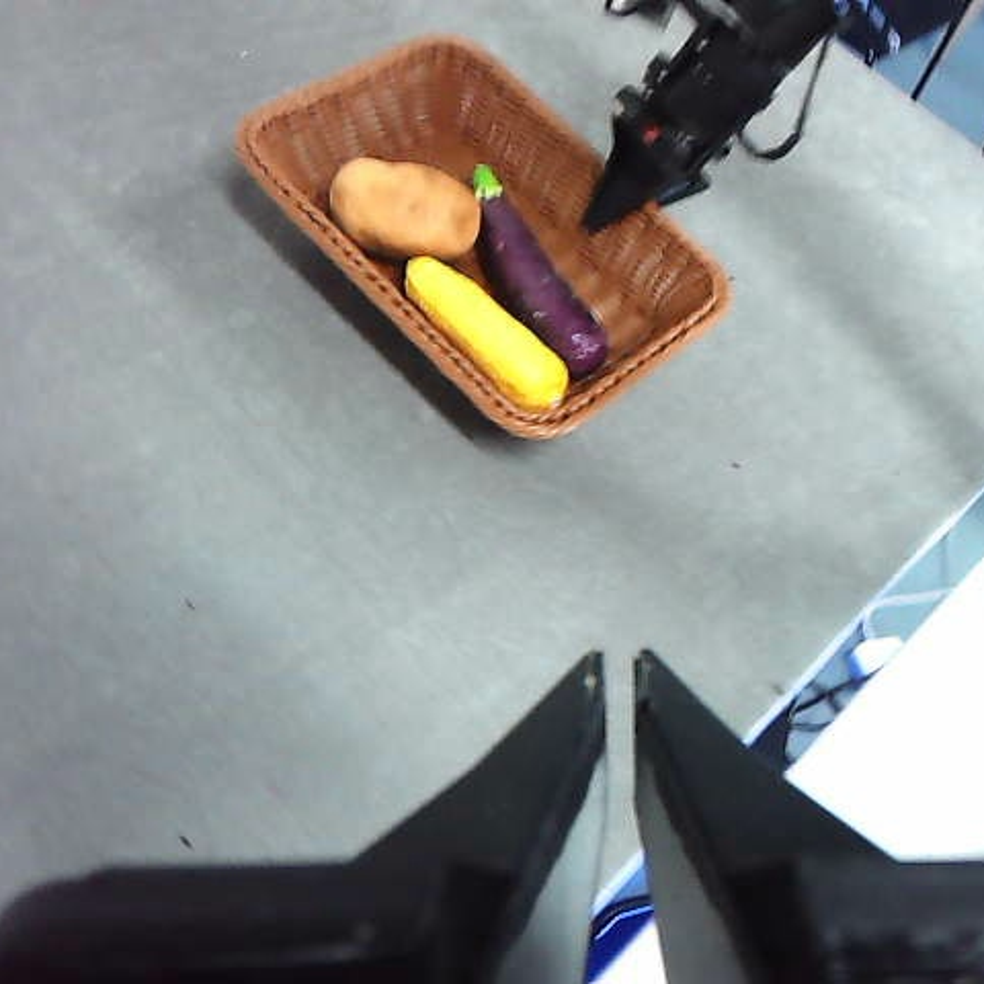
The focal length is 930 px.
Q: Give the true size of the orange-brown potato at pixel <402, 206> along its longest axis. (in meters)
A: 0.098 meters.
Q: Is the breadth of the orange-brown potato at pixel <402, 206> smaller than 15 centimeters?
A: Yep.
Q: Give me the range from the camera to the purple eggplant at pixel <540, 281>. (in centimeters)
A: 61.3 centimeters.
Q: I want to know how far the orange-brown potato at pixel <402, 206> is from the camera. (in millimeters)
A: 616 millimeters.
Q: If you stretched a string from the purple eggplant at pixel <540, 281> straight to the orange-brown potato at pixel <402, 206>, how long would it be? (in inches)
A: 4.1 inches.
